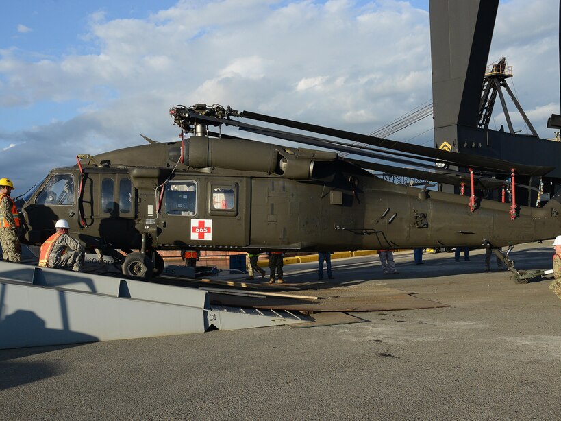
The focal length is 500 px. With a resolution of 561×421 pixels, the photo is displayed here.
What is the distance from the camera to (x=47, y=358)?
228 inches

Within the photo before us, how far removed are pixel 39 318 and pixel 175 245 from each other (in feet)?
14.0

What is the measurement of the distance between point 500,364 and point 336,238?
563cm

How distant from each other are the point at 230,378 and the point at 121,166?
6895 millimetres

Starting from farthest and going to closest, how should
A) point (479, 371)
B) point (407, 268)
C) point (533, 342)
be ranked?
point (407, 268) > point (533, 342) > point (479, 371)

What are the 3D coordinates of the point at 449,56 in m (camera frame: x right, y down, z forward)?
(7.42, -6.75, 21.68)

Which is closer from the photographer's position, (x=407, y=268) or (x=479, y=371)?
(x=479, y=371)

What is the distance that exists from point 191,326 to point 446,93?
733 inches

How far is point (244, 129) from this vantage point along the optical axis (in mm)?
10152

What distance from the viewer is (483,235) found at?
35.3ft

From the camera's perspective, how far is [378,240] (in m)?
10.7

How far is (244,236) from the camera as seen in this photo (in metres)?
10.2

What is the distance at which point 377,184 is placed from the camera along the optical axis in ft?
35.6

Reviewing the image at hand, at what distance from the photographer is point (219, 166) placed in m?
10.2

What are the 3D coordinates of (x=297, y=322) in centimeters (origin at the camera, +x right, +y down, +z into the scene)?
(25, 161, 723)

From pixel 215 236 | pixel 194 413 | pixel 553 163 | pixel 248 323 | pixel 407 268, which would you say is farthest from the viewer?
pixel 553 163

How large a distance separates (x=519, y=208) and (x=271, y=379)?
823cm

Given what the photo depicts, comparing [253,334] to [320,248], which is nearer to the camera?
[253,334]

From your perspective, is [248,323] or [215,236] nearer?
[248,323]

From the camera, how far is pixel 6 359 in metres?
5.80

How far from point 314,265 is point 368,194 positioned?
10.2 m

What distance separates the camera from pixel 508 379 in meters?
4.57

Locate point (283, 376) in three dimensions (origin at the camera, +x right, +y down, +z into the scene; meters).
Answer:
(0.03, 1.61, 4.88)
